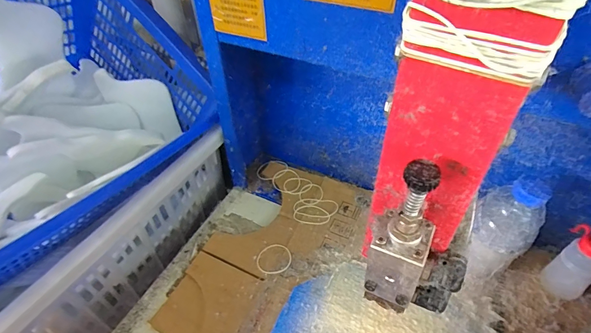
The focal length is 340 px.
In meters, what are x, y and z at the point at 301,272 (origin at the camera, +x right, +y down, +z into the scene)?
(0.010, 0.169, 0.547)

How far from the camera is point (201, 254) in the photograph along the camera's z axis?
1.895 ft

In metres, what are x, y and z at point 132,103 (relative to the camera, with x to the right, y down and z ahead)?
(-0.341, -0.131, 0.715)

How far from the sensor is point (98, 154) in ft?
2.040

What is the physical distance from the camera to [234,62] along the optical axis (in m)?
0.569

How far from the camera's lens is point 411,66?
16.8cm

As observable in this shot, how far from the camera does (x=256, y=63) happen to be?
23.33 inches

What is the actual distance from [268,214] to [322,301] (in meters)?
0.196

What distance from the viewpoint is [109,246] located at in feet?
1.574

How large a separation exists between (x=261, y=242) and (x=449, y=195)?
423 mm

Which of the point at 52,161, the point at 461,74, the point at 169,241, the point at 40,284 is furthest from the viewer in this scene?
the point at 169,241

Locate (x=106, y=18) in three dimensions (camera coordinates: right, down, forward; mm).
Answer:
(-385, -302, 700)

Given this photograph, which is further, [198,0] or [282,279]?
[282,279]

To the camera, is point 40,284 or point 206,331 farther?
point 206,331

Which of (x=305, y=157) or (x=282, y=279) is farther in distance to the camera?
(x=305, y=157)

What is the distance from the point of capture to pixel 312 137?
0.659m

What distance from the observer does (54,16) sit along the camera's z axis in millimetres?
662

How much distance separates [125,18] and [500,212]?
73.3 cm

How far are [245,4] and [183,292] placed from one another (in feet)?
1.393

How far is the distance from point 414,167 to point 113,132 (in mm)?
595

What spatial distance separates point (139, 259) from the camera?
23.62 inches

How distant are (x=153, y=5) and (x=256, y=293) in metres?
0.580

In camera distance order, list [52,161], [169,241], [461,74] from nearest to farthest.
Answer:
[461,74] → [52,161] → [169,241]
